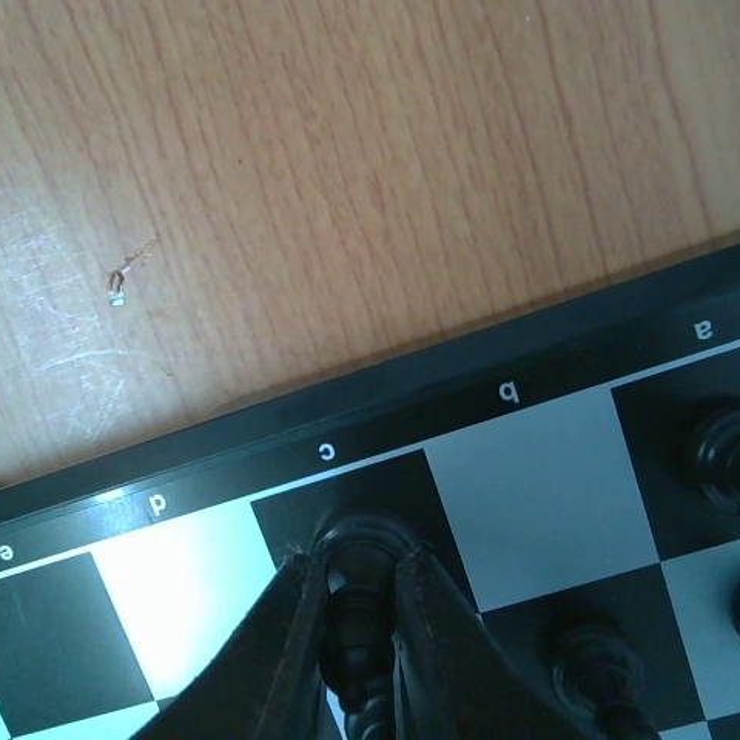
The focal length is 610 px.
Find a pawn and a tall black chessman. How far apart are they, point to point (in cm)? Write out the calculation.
Pawn: pixel (595, 671), depth ≈ 9.6 cm
Tall black chessman: pixel (363, 617), depth ≈ 8.3 cm
Difference across the image ≈ 4.0 cm
Depth difference = 9.6 - 8.3 = 1.3 cm
Distance = sqrt(difference across the image^2 + depth difference^2) = sqrt(4.0^2 + 1.3^2) = 4.2 cm
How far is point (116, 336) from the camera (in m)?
0.119
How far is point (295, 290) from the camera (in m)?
0.115
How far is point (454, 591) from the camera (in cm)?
7.6
